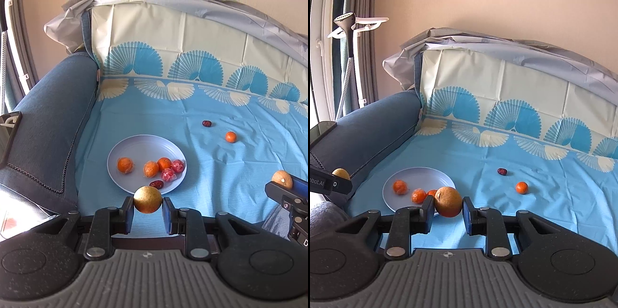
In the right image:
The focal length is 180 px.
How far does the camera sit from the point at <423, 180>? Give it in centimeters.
about 50.7 cm
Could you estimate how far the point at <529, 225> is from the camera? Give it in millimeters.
about 78 mm
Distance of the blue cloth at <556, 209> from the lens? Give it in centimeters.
about 45.0 cm
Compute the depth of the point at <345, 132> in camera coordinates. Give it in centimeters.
about 43.2 cm
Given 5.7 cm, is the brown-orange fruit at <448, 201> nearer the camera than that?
no
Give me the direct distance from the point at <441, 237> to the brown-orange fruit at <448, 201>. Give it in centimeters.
about 27.6 cm
